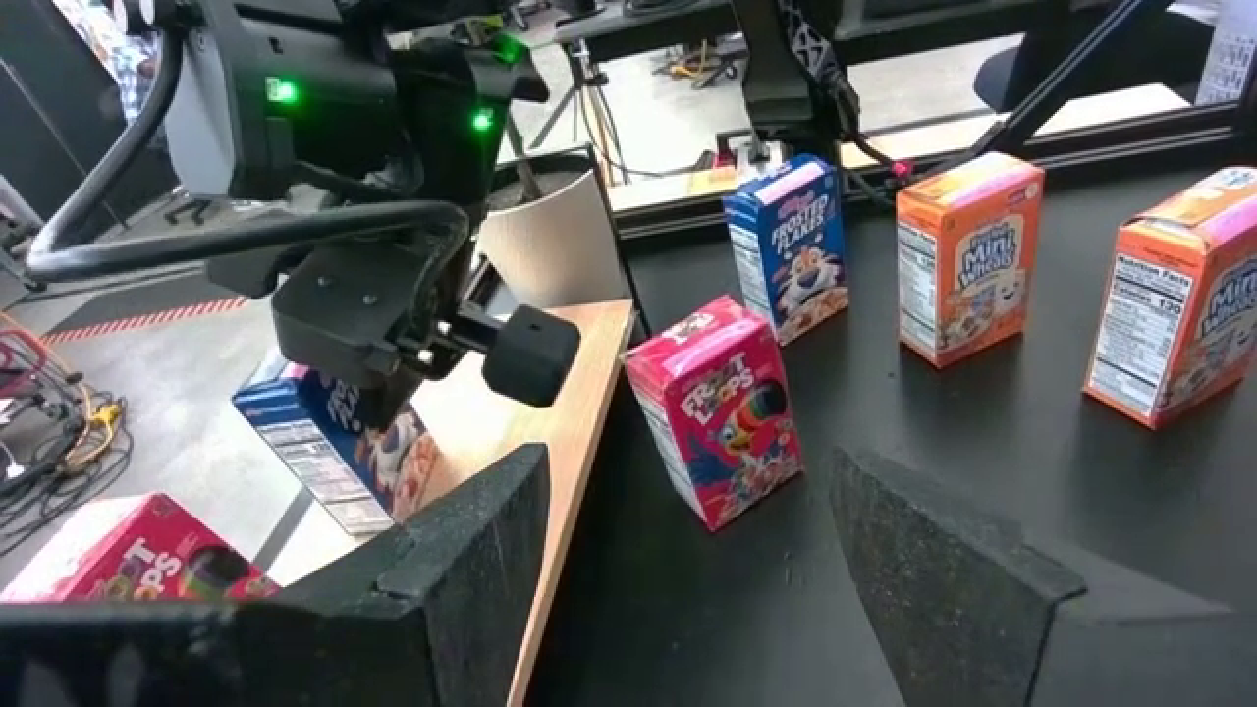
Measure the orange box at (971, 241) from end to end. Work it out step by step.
Physical size ~ 12.7 cm
Edges: (971, 162), (971, 352)
Apparent size = 352 - 162 = 190 px
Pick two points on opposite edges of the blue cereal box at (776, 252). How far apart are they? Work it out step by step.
Physical size ~ 8.3 cm
Edges: (735, 261), (842, 240)
Apparent size = sqrt((842 - 735)**2 + (261 - 240)**2) = 109 px
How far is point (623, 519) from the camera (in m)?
0.41
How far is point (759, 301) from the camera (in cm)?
48.6
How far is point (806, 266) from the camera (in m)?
0.47
